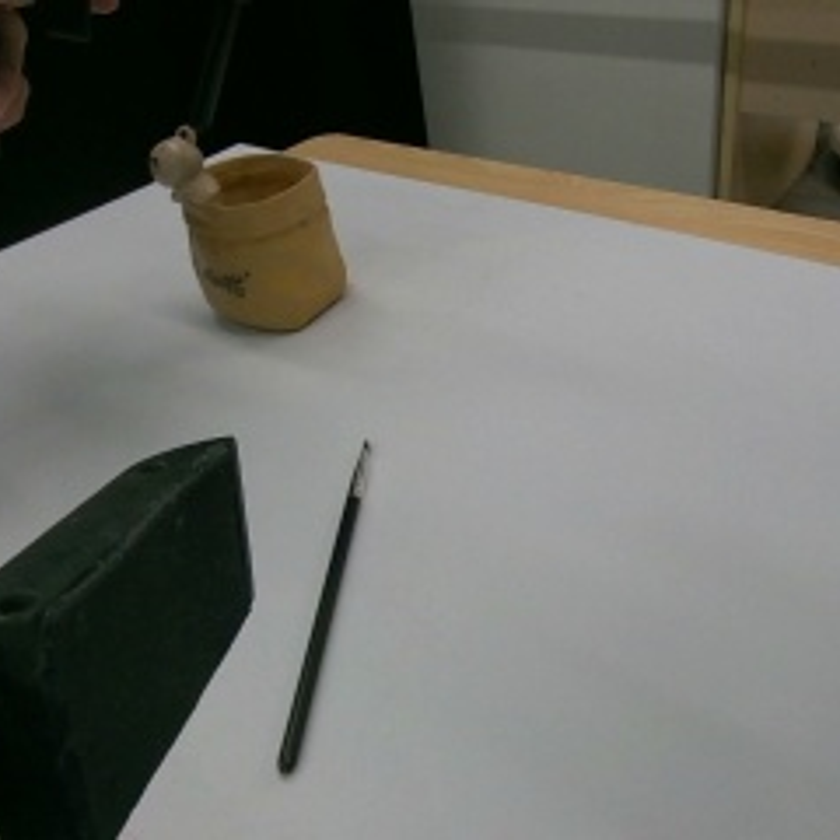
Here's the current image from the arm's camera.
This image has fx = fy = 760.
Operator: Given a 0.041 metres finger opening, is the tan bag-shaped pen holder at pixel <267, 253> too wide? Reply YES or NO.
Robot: YES.
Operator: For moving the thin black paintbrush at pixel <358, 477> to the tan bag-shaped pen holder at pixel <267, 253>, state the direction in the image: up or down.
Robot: Up.
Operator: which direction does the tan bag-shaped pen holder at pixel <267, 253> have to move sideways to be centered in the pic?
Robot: Right.
